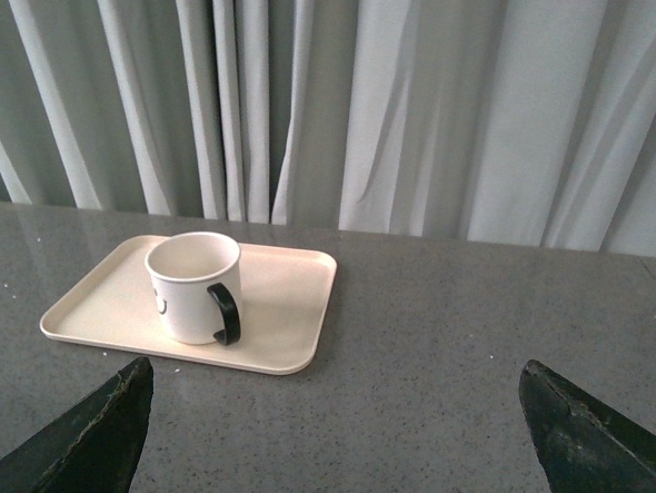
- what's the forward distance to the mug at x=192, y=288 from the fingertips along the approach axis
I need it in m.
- About 0.268 m, forward only.
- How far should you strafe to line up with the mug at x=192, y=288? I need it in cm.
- It comes to 10.7 cm left.
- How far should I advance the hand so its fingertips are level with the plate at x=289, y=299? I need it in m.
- About 0.367 m, forward only.
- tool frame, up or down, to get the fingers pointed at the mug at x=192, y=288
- Shift down.
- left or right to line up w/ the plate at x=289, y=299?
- Should be left.
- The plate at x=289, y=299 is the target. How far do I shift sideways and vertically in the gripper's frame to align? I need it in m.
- Shift 0.022 m left and 0.224 m down.
